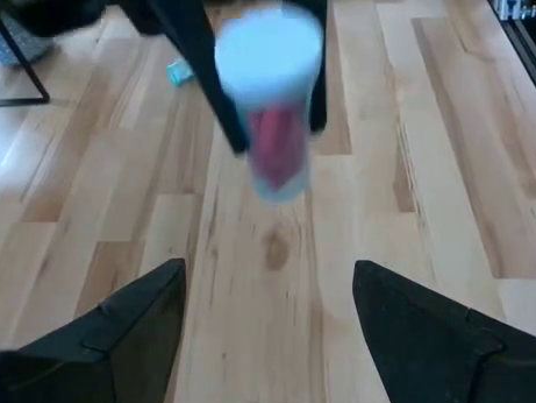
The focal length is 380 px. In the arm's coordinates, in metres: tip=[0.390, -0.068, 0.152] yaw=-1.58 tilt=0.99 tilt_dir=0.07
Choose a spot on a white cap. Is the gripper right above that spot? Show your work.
White cap: pixel (270, 41)
Where the gripper would land: (289, 393)
Error right in the image: about 0.003 m
Error up in the image: about 0.037 m
Image right, in the arm's axes = (cos(yaw), sin(yaw)) = (cos(-1.58), sin(-1.58)) = (-0.009, -1.000)
Image up, in the arm's axes = (-sin(yaw), cos(yaw)) = (1.000, -0.009)
Move = error right * image right + error up * image up = 0.003 * (-0.009, -1.000) + 0.037 * (1.000, -0.009) = (0.037, -0.003) m
Target = tip + move = (0.390, -0.068) + (0.037, -0.003) = (0.427, -0.071) m
Distance to move = sqrt(0.037^2 + (-0.003)^2) = 0.037 m
Lined up (within 0.02 m)? 0.037 >= 0.02, so no
